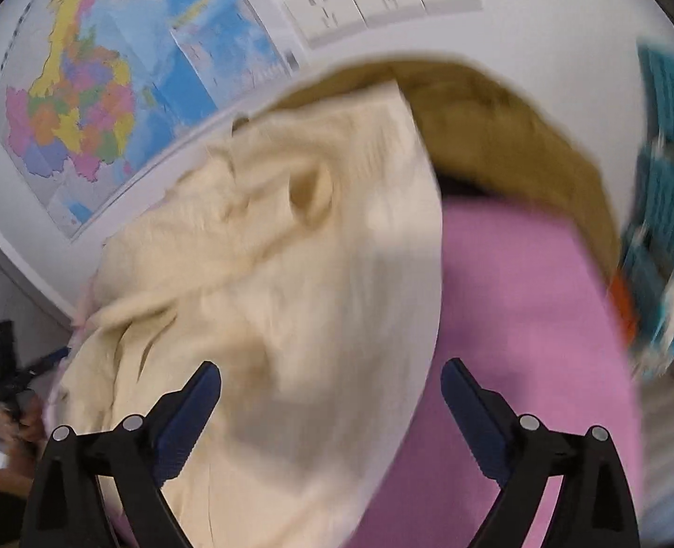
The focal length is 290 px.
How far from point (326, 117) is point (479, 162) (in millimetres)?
143

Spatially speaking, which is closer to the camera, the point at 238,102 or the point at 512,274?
the point at 512,274

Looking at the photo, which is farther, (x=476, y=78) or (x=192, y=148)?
(x=192, y=148)

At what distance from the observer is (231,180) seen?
0.319 m

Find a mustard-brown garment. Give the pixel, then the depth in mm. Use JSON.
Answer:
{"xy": [506, 139], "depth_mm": 216}

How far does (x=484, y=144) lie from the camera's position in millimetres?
220

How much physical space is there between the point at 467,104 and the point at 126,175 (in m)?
0.683

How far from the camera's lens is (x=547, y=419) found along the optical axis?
4.47 inches

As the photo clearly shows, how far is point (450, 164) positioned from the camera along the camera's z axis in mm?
228

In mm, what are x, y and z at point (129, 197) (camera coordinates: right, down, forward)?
(-507, -192, 565)

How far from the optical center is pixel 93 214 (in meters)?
0.602

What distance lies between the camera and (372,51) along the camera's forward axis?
33.4 centimetres

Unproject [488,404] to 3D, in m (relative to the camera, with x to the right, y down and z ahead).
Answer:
(0.046, 0.039, 0.073)

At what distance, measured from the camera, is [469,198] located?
24.7cm

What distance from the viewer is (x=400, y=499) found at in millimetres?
120

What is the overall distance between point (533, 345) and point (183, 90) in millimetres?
584

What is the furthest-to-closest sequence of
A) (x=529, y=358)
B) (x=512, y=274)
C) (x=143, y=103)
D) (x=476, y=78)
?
(x=143, y=103) → (x=476, y=78) → (x=512, y=274) → (x=529, y=358)

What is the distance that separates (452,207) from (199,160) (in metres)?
0.477

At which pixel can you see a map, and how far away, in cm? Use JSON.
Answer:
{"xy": [116, 78], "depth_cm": 33.6}
